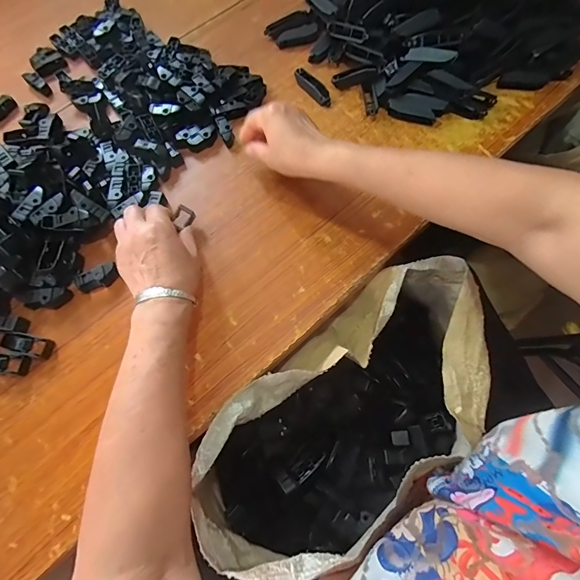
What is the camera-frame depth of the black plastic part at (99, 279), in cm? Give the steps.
Edges: (75, 286), (117, 270)
Actual span across the view: about 5.5 cm
Apparent span = sqrt((117 - 75)^2 + (286 - 270)^2) = 45 px
Focal length: about 350 px
Distance = focal length * actual span / apparent span = 350 * 5.5 / 45 = 42.8 cm
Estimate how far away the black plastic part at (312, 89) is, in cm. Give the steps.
Edges: (295, 70), (331, 104)
Actual span across the view: about 7.4 cm
Apparent span = sqrt((331 - 295)^2 + (104 - 70)^2) = 50 px
Distance = focal length * actual span / apparent span = 350 * 7.4 / 50 = 51.8 cm
